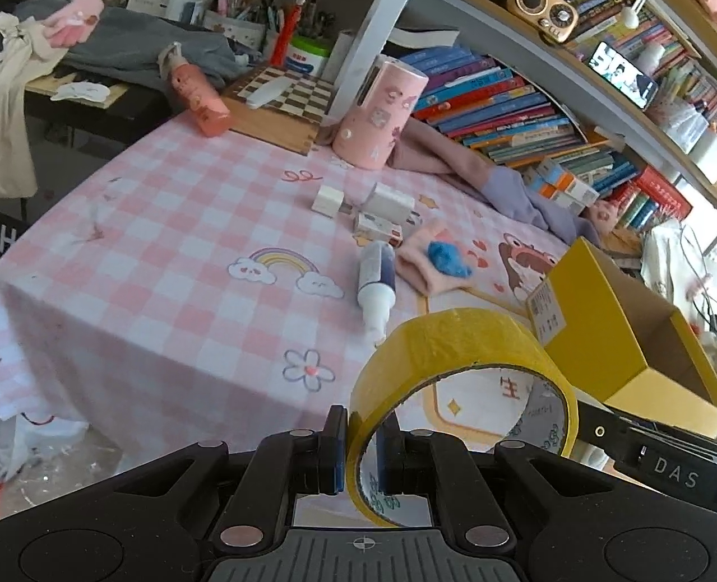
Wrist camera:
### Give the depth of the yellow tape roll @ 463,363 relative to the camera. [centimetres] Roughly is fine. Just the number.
11

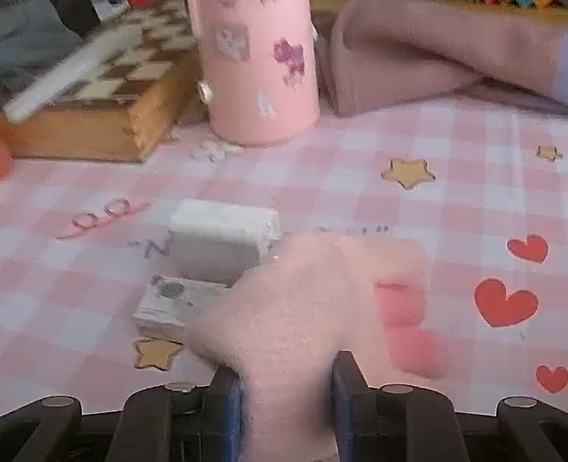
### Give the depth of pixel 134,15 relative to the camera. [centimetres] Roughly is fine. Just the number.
55

